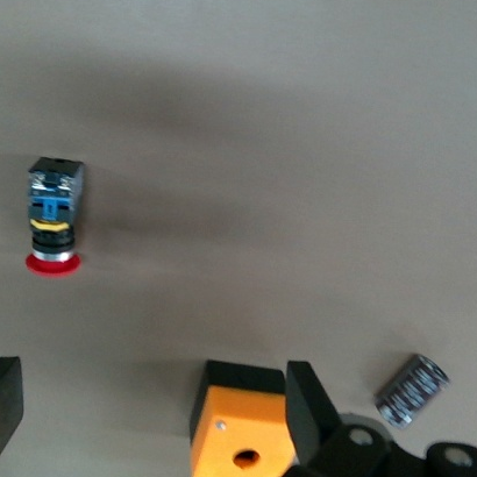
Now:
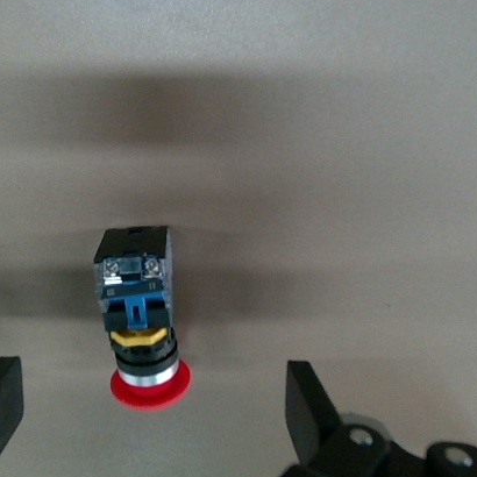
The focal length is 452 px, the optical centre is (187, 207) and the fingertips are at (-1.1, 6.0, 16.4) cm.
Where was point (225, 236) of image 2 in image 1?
[125, 178]
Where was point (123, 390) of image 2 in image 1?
[33, 261]
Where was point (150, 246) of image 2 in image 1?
[67, 170]
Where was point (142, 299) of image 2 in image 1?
[55, 201]
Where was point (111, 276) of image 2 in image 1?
[37, 183]
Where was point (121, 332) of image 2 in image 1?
[38, 220]
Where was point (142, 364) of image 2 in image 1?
[48, 245]
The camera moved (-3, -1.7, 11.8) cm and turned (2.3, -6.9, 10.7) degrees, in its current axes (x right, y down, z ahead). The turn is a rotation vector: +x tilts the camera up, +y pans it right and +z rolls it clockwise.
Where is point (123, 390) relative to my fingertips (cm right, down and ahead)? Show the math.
Same point in image 1: (33, 261)
Lens distortion: small
Corrected for the turn = (33, 261) rotated by (-2.3, 6.9, -10.7) degrees = (104, 299)
Shift in y = 299 - 390 = -91 px
Pixels from centre = 299 - 207 = 92 px
Depth = (focal length · move down - pixels from centre · move ahead) / shift = (452 · (-1.7) - 92 · 11.8) / (-91) = (-768.4 - 1085.6) / (-91) = -1854 / (-91) = 20.4 cm
Right of the camera = (x - centre x) · depth / focal length = (123 - 187) · 20.4 / 452 = -2.9 cm
Down from the camera = (y - centre y) · depth / focal length = (390 - 207) · 20.4 / 452 = 8.3 cm
From the fingertips = (right, down, depth) - fingertips = (-2.9, 8.3, 20.4) - (-1.1, 6.0, 16.4) = (-1.8, 2.3, 4.0) cm
Between the fingers? no
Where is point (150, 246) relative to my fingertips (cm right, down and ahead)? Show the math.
Same point in image 1: (67, 170)
Lens distortion: small
Corrected for the turn = (67, 170) rotated by (-2.3, 6.9, -10.7) degrees = (121, 206)
Shift in y = 206 - 246 = -40 px
Pixels from centre = 206 - 207 = -1 px
Depth = (focal length · move down - pixels from centre · move ahead) / shift = (452 · (-1.7) - (-1) · 11.8) / (-40) = (-768.4 - (-11.8)) / (-40) = -756.6 / (-40) = 18.9 cm
Right of the camera = (x - centre x) · depth / focal length = (150 - 187) · 18.9 / 452 = -1.5 cm
Down from the camera = (y - centre y) · depth / focal length = (246 - 207) · 18.9 / 452 = 1.6 cm
From the fingertips = (right, down, depth) - fingertips = (-1.5, 1.6, 18.9) - (-1.1, 6.0, 16.4) = (-0.4, -4.4, 2.5) cm
Between the fingers? no
